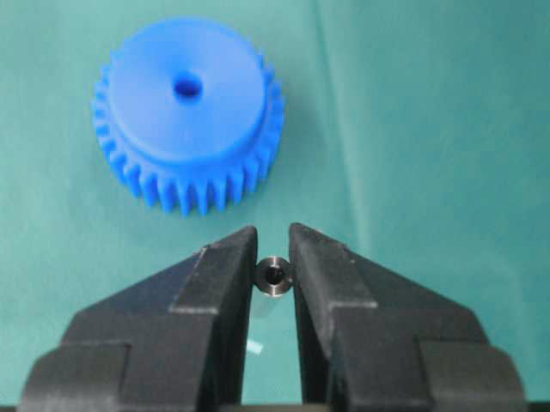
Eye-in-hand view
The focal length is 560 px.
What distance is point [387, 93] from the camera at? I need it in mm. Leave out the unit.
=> 308
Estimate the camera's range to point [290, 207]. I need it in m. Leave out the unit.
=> 0.283
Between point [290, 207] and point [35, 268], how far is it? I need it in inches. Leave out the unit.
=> 4.9
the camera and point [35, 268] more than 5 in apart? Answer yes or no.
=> Yes
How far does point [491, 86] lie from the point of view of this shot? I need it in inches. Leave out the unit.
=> 12.4
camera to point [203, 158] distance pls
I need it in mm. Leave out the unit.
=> 243
